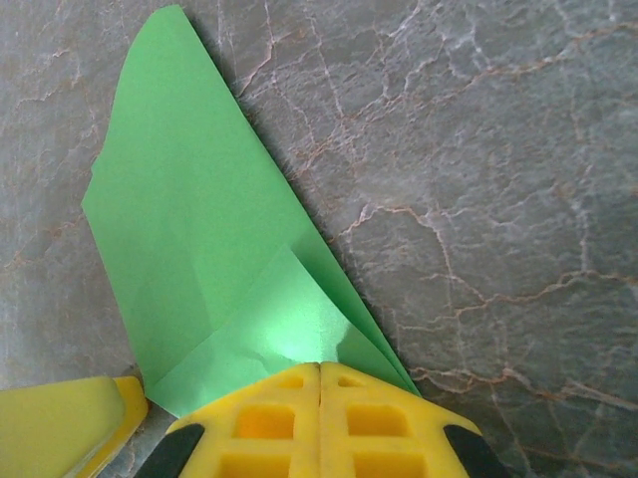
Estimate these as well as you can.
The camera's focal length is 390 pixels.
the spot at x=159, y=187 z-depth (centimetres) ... 15
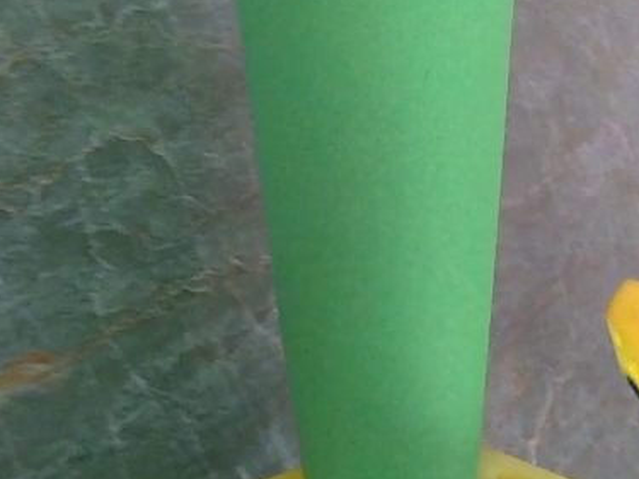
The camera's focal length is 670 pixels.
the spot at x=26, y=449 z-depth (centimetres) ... 13
